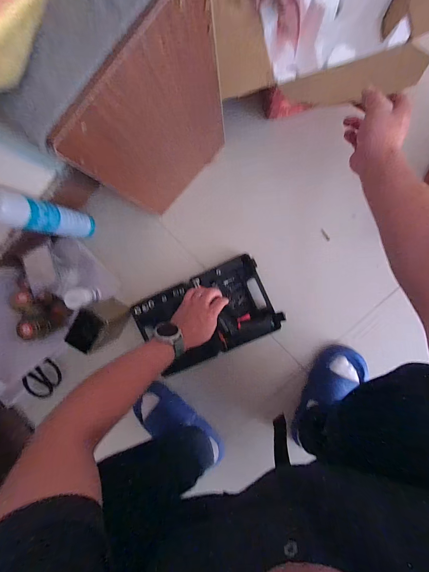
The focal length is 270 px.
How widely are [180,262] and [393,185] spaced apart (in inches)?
19.32

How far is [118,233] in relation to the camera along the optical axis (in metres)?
0.71

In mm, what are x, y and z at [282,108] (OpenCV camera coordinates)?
(153, -399, 622)

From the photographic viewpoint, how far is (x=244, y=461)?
68.9cm

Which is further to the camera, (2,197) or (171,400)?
(171,400)

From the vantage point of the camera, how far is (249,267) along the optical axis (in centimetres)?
67.5

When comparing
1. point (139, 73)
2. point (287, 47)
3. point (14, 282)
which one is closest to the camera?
point (139, 73)

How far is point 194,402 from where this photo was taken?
72.7 centimetres

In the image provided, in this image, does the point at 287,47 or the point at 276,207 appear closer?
the point at 287,47

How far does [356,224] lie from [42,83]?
637mm

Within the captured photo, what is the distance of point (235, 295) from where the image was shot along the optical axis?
0.69 metres

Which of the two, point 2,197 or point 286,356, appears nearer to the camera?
point 2,197

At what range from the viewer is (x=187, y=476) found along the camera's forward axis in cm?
65.9

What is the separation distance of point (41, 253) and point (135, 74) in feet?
1.67

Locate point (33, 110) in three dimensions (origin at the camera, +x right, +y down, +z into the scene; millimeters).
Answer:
(-188, -183, 284)

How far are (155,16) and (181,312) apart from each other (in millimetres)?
437

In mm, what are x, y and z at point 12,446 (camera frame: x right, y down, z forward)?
(-582, 465, 760)

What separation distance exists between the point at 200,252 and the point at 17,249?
454mm

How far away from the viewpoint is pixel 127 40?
269mm

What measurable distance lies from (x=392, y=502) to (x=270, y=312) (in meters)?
0.41

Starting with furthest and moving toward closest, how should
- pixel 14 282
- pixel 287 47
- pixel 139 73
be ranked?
1. pixel 14 282
2. pixel 287 47
3. pixel 139 73

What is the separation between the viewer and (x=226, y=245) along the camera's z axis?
2.500 ft

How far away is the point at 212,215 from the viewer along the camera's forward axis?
72.5cm
